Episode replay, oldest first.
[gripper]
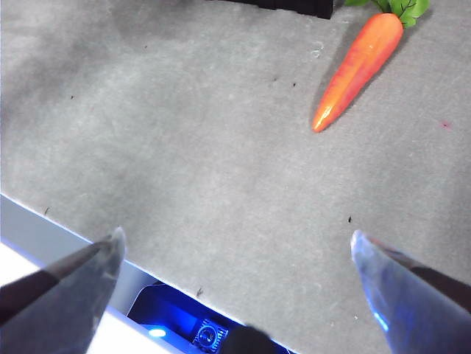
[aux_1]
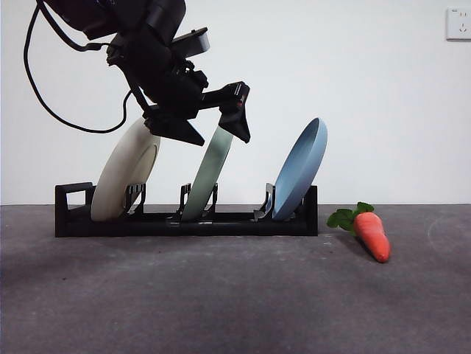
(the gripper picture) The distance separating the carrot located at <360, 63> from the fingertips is 28 cm.
